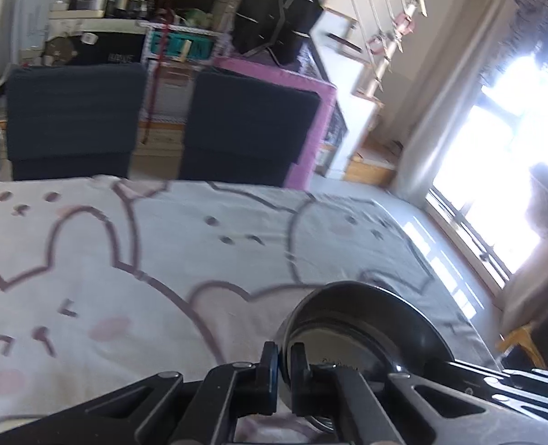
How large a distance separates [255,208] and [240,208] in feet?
0.093

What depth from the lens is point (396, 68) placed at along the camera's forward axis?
2.597 metres

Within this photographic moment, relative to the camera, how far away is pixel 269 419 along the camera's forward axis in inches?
11.49

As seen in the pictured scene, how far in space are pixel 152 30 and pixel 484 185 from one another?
8.412 feet

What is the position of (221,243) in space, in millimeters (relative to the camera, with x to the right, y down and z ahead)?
(-75, 29, 480)

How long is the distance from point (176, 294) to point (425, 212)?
2785mm

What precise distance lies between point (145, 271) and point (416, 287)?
43.6cm

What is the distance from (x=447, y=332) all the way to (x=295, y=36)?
5.810ft

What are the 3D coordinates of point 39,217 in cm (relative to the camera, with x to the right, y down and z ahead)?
(-33.5, -1.9, 40.1)

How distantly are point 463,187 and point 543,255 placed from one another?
1.049m

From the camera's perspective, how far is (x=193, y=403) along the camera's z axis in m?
0.072

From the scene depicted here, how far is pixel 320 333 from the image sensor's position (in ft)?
0.605

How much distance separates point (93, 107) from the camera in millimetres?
752

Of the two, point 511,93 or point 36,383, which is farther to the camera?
point 511,93

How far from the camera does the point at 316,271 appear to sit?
49.5cm

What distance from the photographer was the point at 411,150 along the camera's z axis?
2661 millimetres

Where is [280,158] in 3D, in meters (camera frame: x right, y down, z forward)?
(0.020, -0.211, 1.094)

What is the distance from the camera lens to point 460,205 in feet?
8.431

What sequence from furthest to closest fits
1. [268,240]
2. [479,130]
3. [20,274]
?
[479,130] → [268,240] → [20,274]

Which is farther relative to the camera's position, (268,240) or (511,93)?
(511,93)

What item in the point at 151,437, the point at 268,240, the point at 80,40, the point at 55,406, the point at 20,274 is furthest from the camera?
the point at 80,40

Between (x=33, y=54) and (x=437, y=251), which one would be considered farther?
(x=437, y=251)

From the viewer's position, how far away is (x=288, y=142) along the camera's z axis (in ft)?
3.489
